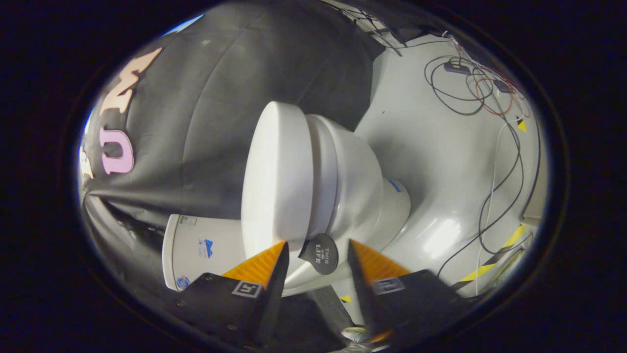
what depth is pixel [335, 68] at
499 mm
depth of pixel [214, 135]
518 mm
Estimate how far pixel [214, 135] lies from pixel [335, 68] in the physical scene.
585 mm
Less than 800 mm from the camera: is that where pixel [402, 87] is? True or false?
True
